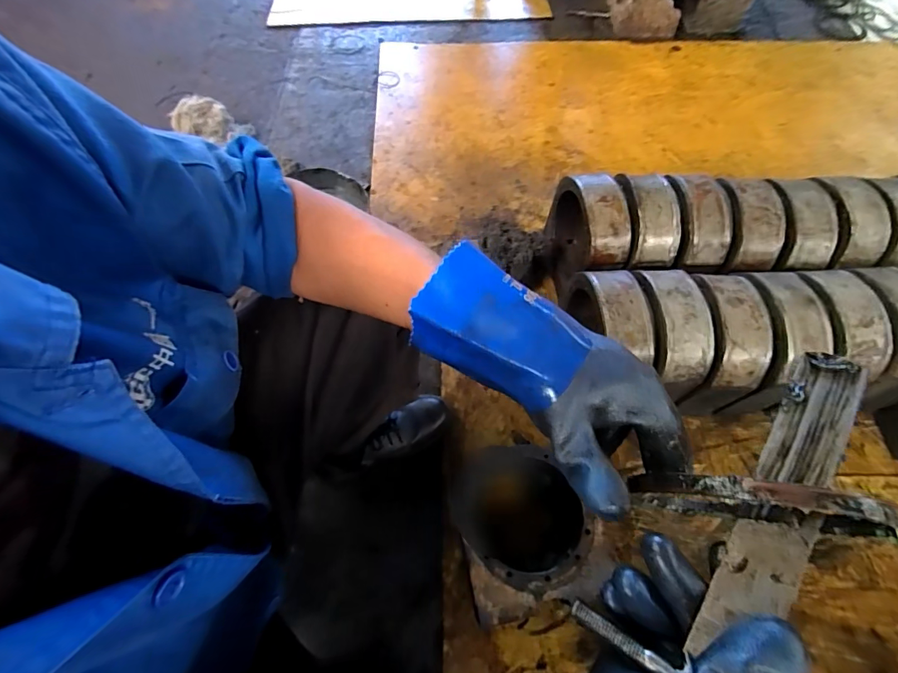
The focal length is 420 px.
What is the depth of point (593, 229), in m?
0.833
